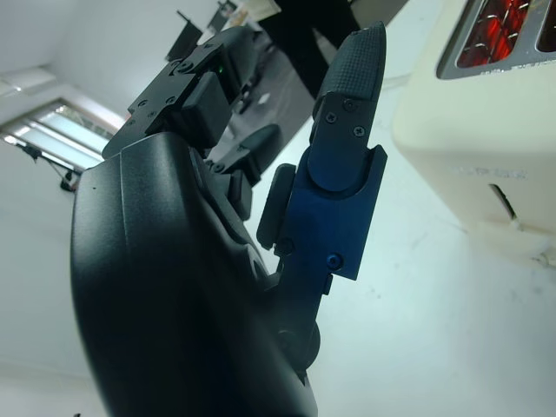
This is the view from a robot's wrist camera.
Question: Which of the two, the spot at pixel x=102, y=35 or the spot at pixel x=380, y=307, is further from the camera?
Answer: The spot at pixel x=102, y=35

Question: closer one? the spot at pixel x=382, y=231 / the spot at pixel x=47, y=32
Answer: The spot at pixel x=382, y=231

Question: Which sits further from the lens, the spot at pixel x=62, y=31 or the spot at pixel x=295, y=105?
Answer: The spot at pixel x=62, y=31

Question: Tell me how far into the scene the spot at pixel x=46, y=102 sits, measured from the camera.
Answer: 3.43 meters

